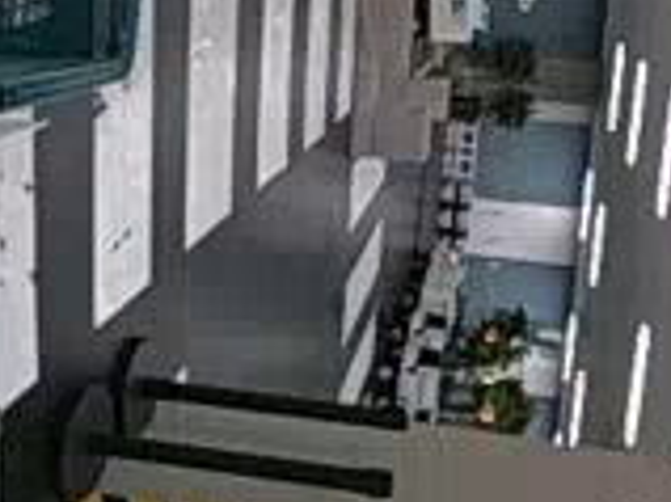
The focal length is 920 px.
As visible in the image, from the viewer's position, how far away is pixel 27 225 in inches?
86.17

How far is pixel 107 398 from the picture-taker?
2.682 m

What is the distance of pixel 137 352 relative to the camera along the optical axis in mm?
2962

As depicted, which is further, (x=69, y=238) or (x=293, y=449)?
(x=293, y=449)

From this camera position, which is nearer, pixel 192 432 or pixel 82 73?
pixel 82 73

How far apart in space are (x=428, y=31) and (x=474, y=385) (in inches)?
169.84

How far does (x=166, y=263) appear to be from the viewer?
3.186m

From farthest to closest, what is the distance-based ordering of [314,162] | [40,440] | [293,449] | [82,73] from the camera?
[314,162] → [293,449] → [40,440] → [82,73]

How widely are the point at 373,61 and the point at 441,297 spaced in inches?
202.96

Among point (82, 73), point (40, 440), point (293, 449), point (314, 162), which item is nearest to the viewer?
point (82, 73)

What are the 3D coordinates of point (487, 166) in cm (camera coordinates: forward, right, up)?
(1307.6, 217.6, 123.0)

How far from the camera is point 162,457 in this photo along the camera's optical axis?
256.9cm

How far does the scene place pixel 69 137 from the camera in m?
2.350

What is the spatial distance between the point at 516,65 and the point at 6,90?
12922 millimetres

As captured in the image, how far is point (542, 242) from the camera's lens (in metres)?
13.054

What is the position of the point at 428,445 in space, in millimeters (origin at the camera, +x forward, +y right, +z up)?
(3114, 307, -633)

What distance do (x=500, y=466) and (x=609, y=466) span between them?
0.371 m

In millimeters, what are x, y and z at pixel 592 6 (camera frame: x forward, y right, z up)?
(12393, 3577, 3409)

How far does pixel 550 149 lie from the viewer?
1286.8 centimetres

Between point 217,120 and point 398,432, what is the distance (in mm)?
1393

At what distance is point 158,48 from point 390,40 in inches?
169.06

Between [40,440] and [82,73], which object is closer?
[82,73]

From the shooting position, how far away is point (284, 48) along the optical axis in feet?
14.529
